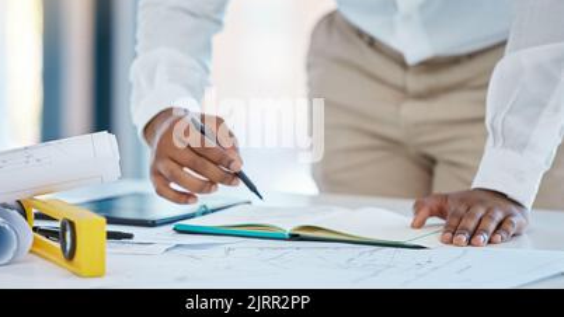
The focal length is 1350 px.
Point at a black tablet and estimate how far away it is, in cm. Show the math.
Location: (155, 209)
Endpoints: (77, 205), (249, 202)
Span in pixels = √((249 − 77)² + (205 − 202)²) = 172 px
Actual span ≈ 19.2 cm
Distance from the camera = focal length × actual span ÷ span in pixels = 1350 × 19.2 ÷ 172 = 150.7 cm
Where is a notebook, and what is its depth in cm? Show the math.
Location: (317, 225)
Endpoints: (177, 225), (438, 230)
Span in pixels = √((438 − 177)² + (230 − 225)²) = 261 px
Actual span ≈ 27.2 cm
Distance from the camera = focal length × actual span ÷ span in pixels = 1350 × 27.2 ÷ 261 = 140.7 cm
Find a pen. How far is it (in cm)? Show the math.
Location: (56, 233)
Endpoints: (34, 232), (133, 236)
Span in pixels = √((133 − 34)² + (236 − 232)²) = 99 px
Actual span ≈ 9.8 cm
Distance from the camera = focal length × actual span ÷ span in pixels = 1350 × 9.8 ÷ 99 = 133.6 cm
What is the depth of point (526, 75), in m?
1.485
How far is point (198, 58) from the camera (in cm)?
178.5
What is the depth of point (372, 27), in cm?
185.7
